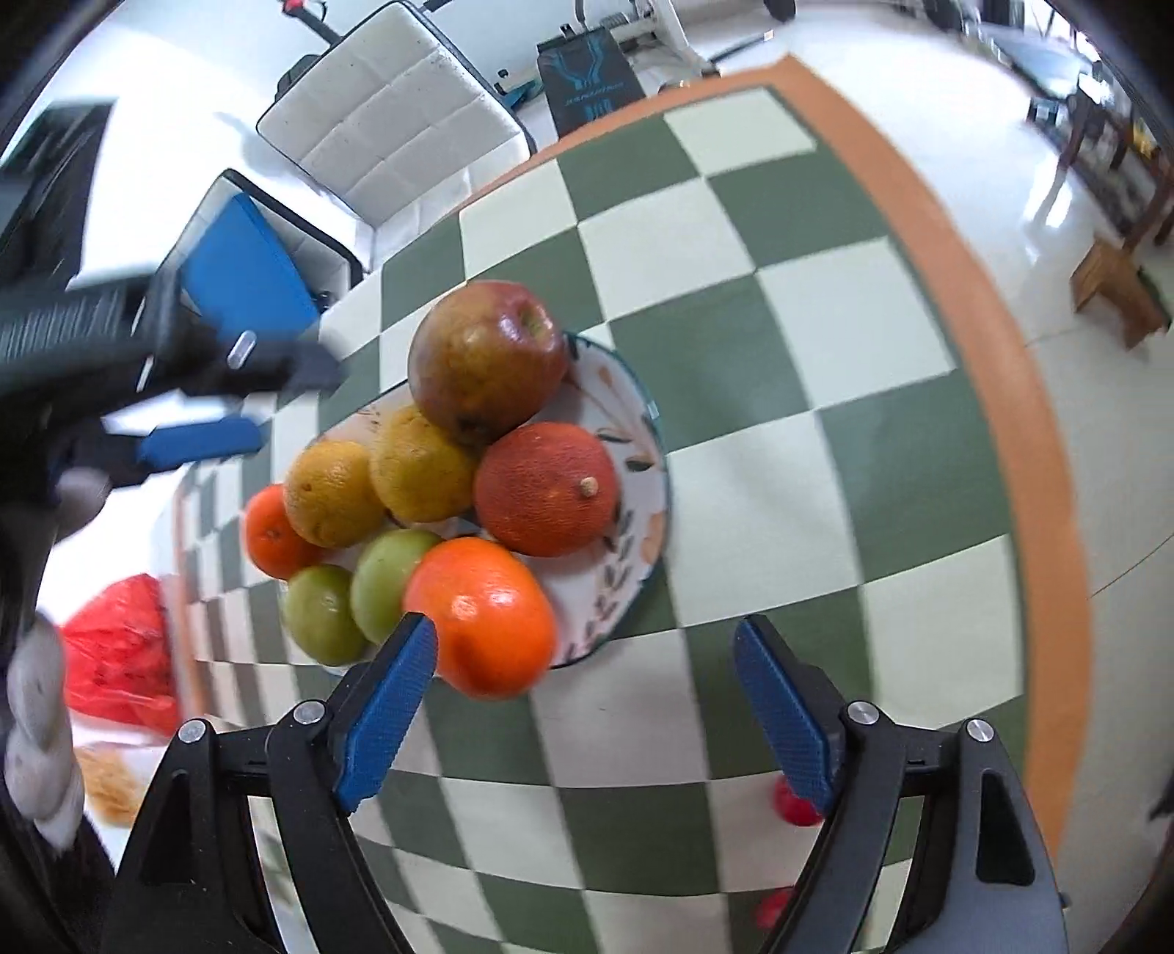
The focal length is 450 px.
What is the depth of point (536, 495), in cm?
15.8
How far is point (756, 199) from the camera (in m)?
0.190
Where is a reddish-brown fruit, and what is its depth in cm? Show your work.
Position in the image: (544, 485)
Edge pixels: (474, 489), (618, 489)
Size in the image = 618 - 474 = 144 px
Physical size ≈ 5.4 cm
Depth = focal length * physical size / size in the image = 450 * 5.4 / 144 = 16.9 cm
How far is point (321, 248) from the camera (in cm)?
79.8
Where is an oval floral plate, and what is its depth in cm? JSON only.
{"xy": [593, 584], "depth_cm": 19.2}
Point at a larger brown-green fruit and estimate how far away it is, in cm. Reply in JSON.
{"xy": [486, 356], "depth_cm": 15.2}
